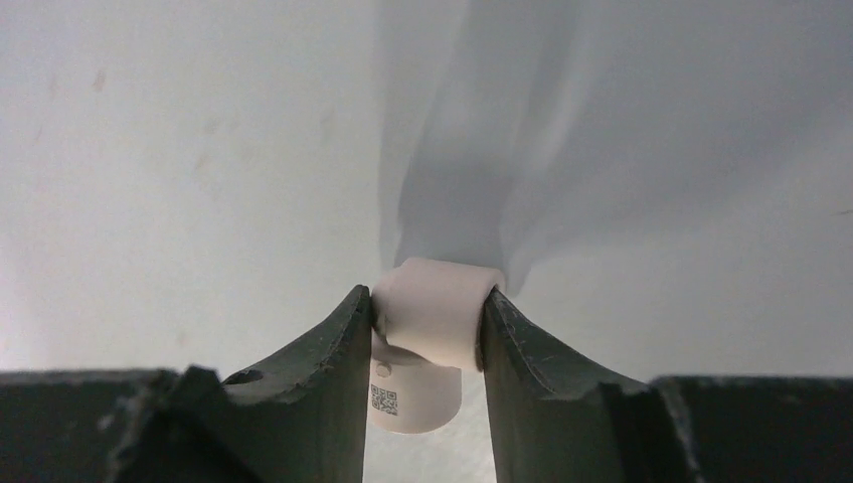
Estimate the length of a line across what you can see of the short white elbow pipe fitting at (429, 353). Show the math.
True span ≈ 5.8 cm
Endpoints: (418, 432), (442, 261)
Span in pixels = √((442 - 418)² + (432 - 261)²) = 173 px
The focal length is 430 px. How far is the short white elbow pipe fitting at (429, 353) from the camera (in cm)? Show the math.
Depth = focal length · true span / span in pixels = 430 · 5.8 / 173 = 14.4 cm
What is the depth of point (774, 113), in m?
0.105
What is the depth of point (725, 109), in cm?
10.8
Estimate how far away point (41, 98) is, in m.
0.182
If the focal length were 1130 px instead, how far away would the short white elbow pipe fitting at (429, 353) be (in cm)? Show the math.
Depth = focal length · true span / span in pixels = 1130 · 5.8 / 173 = 37.9 cm
